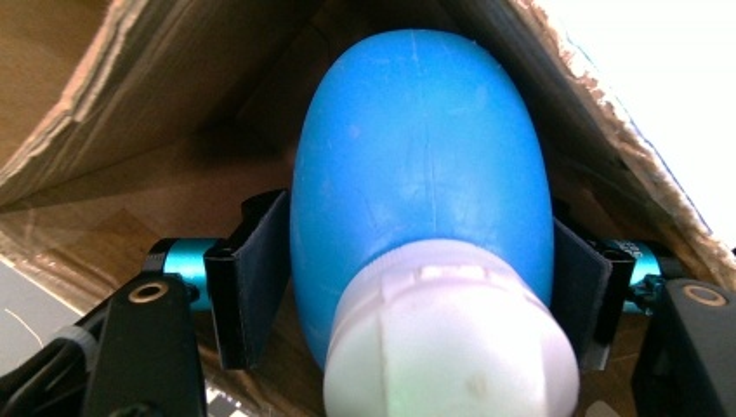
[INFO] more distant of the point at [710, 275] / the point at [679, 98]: the point at [679, 98]
